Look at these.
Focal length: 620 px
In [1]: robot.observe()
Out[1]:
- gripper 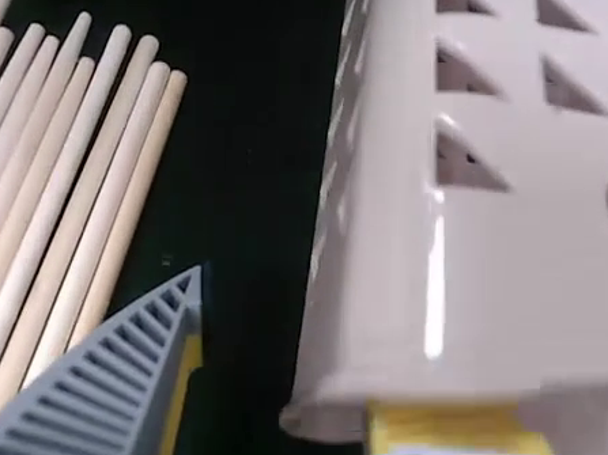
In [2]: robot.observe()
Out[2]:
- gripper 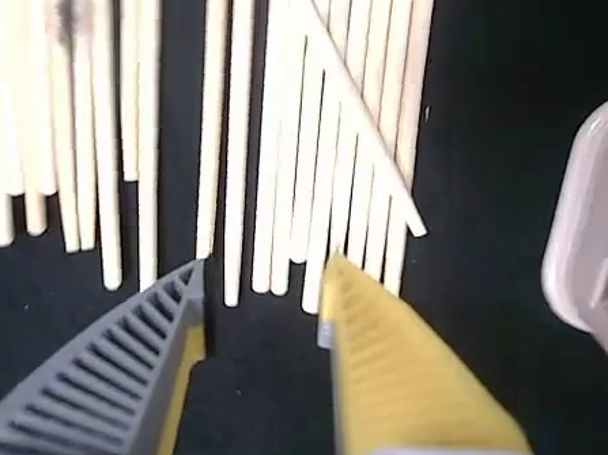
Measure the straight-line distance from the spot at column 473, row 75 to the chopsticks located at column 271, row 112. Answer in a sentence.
I'd say 5.9 cm.
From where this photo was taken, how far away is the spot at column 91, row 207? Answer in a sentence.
I'd say 19.3 cm.
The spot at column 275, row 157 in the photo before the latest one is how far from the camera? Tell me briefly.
17.1 cm or so.
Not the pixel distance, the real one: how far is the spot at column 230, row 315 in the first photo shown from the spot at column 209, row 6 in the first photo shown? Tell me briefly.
Best guess: 9.7 cm.
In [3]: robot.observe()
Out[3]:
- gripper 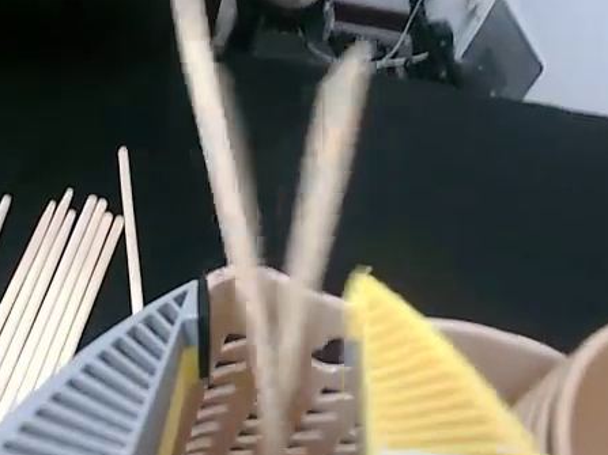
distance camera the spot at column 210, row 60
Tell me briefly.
Maybe 44.0 cm.
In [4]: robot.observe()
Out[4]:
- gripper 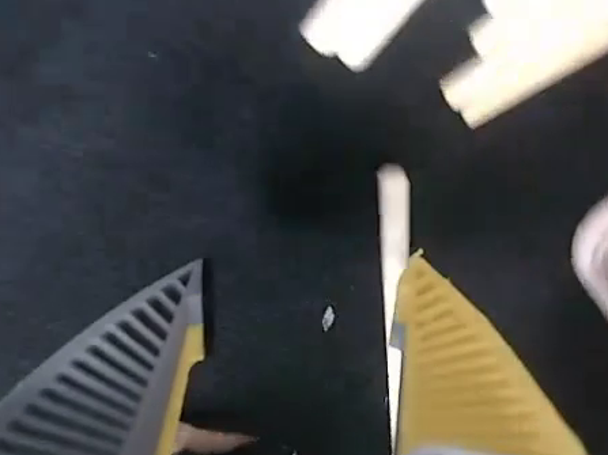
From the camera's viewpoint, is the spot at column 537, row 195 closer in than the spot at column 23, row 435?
Nope
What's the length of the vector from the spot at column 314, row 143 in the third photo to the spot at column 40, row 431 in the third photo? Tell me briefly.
Looks like 34.7 cm.
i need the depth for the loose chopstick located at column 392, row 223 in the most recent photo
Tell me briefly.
Close to 14.7 cm.
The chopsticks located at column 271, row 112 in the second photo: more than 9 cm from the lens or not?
Yep
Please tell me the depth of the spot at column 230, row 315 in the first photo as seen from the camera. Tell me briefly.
Looks like 15.2 cm.
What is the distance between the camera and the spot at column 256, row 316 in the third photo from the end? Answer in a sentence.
The depth is 20.5 cm.
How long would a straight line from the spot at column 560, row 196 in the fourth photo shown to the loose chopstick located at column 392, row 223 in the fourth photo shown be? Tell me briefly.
About 3.7 cm, straight-line.
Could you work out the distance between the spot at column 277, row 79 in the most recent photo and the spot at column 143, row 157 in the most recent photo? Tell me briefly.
3.5 cm
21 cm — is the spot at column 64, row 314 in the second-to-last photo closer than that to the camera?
Nope
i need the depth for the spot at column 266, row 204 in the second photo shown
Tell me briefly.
Approximately 19.1 cm.
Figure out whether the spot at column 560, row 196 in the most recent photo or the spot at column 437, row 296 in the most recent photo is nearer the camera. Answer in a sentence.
The spot at column 437, row 296 in the most recent photo sits closer.
